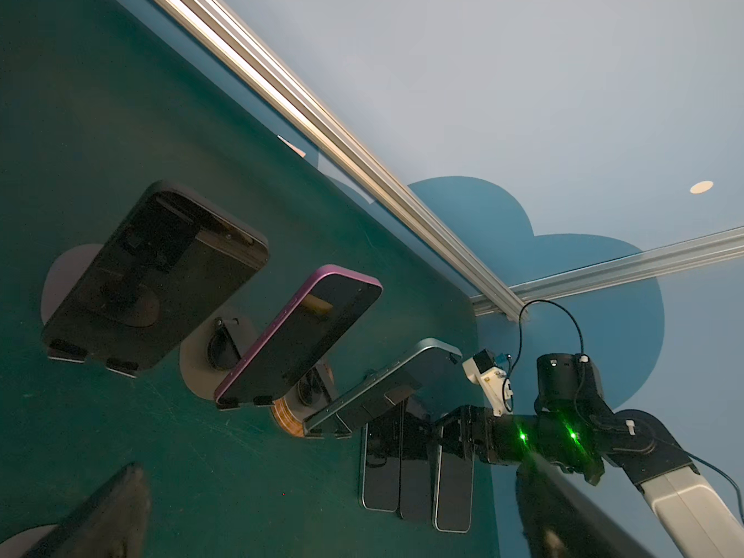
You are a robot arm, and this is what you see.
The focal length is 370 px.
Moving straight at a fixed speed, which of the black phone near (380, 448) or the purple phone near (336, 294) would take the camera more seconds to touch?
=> the black phone
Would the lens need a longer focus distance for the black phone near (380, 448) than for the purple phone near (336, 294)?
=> yes
